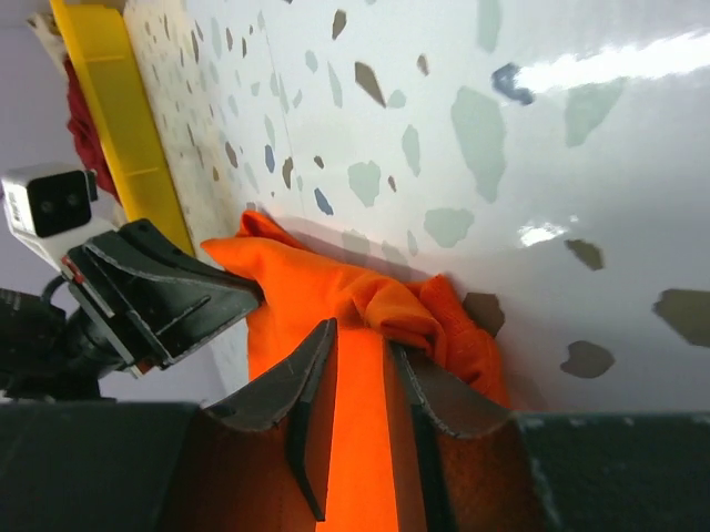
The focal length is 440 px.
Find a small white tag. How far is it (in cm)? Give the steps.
Location: (16, 193)
Opposite edges: (14, 184), (23, 230)
Span in the image = √((23 - 14)² + (230 - 184)²) = 47 px
True span ≈ 3.2 cm
Depth = focal length · true span / span in the image = 440 · 3.2 / 47 = 30.0 cm
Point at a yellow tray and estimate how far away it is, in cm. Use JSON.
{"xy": [94, 33], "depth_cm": 45.8}
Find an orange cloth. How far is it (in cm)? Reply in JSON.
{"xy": [308, 288], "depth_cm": 18.8}
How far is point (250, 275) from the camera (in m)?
0.261
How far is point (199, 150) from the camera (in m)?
0.357
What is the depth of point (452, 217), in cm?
12.0
